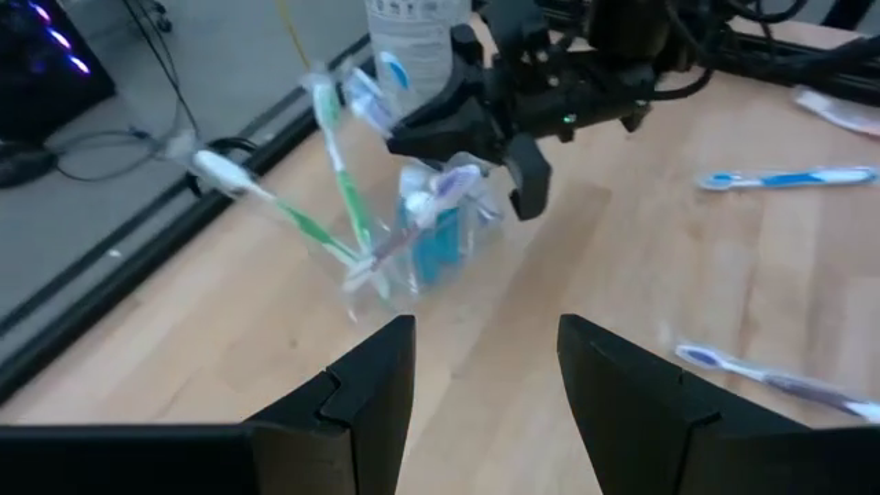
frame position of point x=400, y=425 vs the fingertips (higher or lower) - lower
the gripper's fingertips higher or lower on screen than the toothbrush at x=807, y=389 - higher
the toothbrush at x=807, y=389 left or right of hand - right
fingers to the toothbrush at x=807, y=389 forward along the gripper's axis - 182 mm
